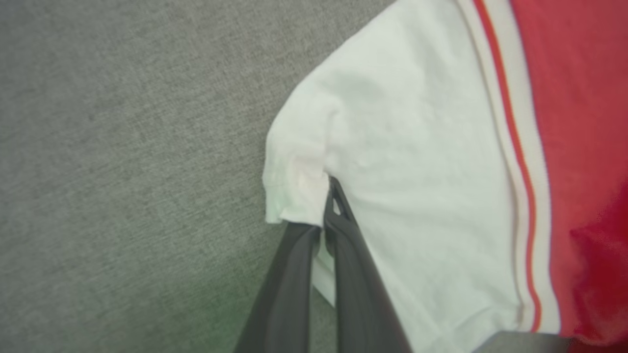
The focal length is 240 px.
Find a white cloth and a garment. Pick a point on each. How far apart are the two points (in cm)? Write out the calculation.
White cloth: at (384, 124), depth ≈ 9.8 cm
Garment: at (458, 113), depth ≈ 10.0 cm
Offset across the image ≈ 3.3 cm
Depth offset = 10.0 - 9.8 = 0.2 cm
Total distance = √(offset across the image² + depth offset²) = √(3.3² + 0.2²) = 3.3 cm
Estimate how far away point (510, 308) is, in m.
0.105
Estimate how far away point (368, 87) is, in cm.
9.6
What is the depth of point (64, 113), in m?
0.086
